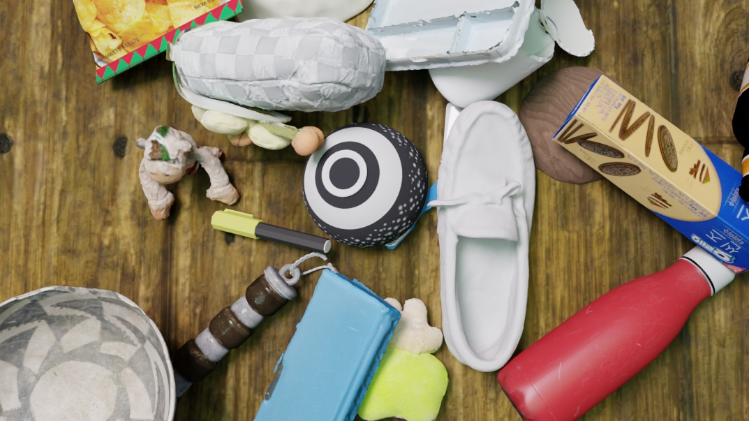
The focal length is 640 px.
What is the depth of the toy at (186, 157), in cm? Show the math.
Edge pixels: (138, 172), (221, 154)
Real span parallel to the image plane ≈ 8.0 cm
Span in the image = sqrt((221 - 138)^2 + (172 - 154)^2) = 85 px
Distance from the camera = focal length * real span / span in the image = 640 * 8.0 / 85 = 60.2 cm
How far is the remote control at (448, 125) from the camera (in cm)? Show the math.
Edge pixels: (461, 109), (437, 232)
Real span parallel to the image plane ≈ 12.2 cm
Span in the image = sqrt((461 - 437)^2 + (232 - 109)^2) = 125 px
Distance from the camera = focal length * real span / span in the image = 640 * 12.2 / 125 = 62.5 cm
